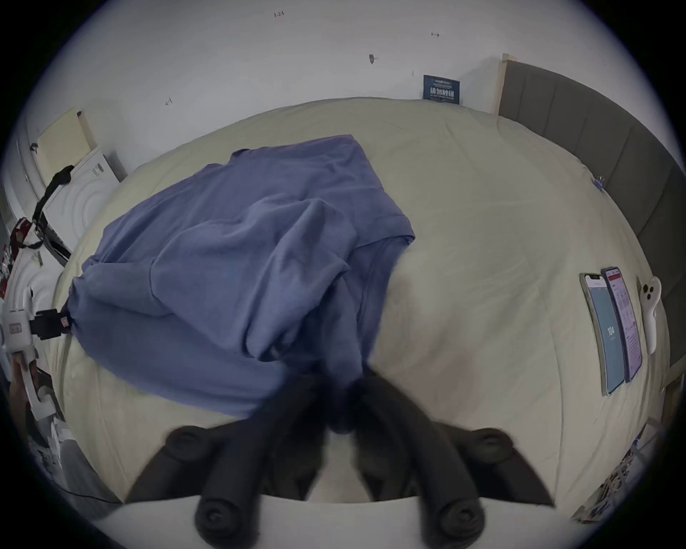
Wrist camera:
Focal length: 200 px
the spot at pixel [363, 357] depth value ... 11.4 cm
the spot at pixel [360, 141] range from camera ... 27.6 cm
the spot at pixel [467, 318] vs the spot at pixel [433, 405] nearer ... The spot at pixel [433, 405]
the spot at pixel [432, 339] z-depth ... 11.7 cm
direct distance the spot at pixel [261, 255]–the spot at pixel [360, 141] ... 25.7 cm
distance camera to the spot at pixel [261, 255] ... 13.4 cm
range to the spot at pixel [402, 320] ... 12.6 cm
